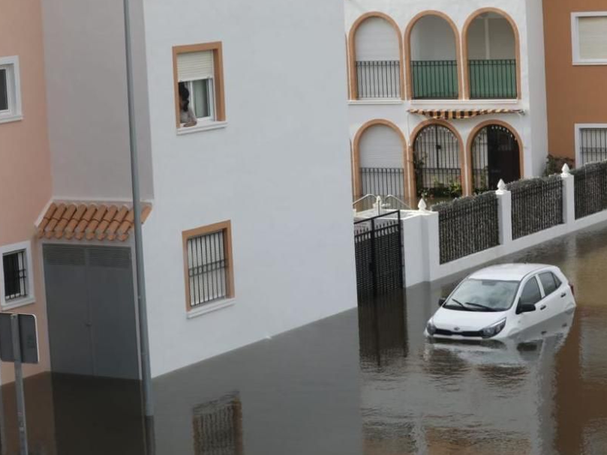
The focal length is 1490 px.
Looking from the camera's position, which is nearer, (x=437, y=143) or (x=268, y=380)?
(x=268, y=380)

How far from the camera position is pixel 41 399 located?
79.6 feet

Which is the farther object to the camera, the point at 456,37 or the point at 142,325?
the point at 456,37

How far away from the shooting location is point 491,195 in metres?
35.1

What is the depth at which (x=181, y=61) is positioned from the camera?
84.0ft

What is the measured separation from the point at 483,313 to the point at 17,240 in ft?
27.5

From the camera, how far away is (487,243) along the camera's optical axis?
34.9 metres

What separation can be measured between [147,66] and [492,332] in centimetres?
772

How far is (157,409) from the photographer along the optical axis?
23169 millimetres

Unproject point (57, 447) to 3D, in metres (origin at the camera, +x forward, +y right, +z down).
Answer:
(21.65, -3.58, 3.20)

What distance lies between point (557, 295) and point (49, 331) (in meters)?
9.52

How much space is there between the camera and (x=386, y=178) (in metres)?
47.0

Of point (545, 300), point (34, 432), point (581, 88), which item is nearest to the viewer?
point (34, 432)

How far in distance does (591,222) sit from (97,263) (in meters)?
18.0

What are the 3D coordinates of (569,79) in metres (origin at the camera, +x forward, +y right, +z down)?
(44.16, 7.90, -4.39)

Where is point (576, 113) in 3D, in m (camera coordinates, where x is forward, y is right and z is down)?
(44.26, 8.12, -3.39)

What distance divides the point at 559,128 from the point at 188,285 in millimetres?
21596

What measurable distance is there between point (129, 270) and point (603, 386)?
788cm

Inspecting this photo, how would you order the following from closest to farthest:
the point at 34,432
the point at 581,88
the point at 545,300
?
the point at 34,432 < the point at 545,300 < the point at 581,88

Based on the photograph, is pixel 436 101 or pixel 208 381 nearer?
pixel 208 381

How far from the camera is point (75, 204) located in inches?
1010

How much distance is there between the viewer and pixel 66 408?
23.7 m

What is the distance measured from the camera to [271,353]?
87.1ft
